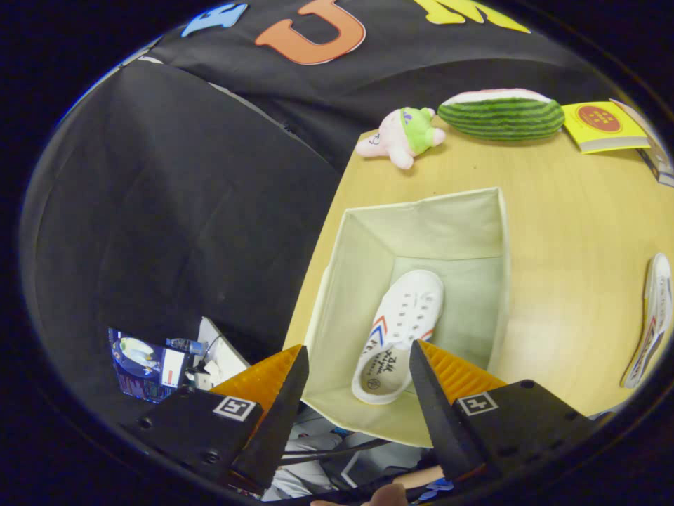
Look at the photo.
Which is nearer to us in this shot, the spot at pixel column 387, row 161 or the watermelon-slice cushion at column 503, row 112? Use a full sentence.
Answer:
From the camera's viewpoint, the closer of the spot at pixel column 387, row 161 and the watermelon-slice cushion at column 503, row 112 is the watermelon-slice cushion at column 503, row 112.
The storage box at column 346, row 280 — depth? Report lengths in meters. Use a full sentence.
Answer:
The range from the camera to the storage box at column 346, row 280 is 0.297 m.
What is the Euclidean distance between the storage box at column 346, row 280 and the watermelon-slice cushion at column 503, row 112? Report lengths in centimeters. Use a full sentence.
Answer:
The distance from the storage box at column 346, row 280 to the watermelon-slice cushion at column 503, row 112 is 46.1 cm.
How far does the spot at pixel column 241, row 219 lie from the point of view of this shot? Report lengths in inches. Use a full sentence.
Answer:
The estimated depth of the spot at pixel column 241, row 219 from the camera is 33.9 in.
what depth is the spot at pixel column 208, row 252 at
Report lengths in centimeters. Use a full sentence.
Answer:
The spot at pixel column 208, row 252 appears at a camera distance of 81.8 cm.
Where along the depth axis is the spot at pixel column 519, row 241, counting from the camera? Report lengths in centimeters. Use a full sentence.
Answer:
In camera coordinates, the spot at pixel column 519, row 241 has a depth of 27.6 cm.
